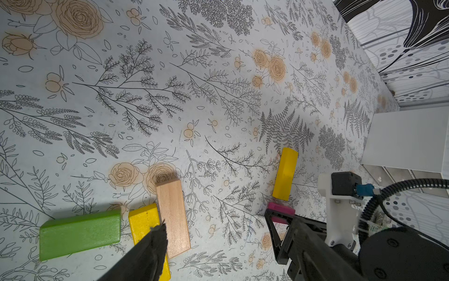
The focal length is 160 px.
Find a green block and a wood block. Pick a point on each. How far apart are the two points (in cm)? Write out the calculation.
Green block: at (78, 233), depth ≈ 15.7 cm
Wood block: at (169, 190), depth ≈ 19.6 cm
Offset in the image plane ≈ 8.1 cm
Depth offset = 19.6 - 15.7 = 3.9 cm
Distance = sqrt(offset in the image plane^2 + depth offset^2) = sqrt(8.1^2 + 3.9^2) = 9.0 cm
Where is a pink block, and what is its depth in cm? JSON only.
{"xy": [283, 209], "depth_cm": 29.0}
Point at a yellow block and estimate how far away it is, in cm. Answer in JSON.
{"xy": [289, 156], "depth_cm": 29.9}
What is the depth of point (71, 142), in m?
0.161
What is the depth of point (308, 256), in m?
0.069
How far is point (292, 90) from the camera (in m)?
0.319
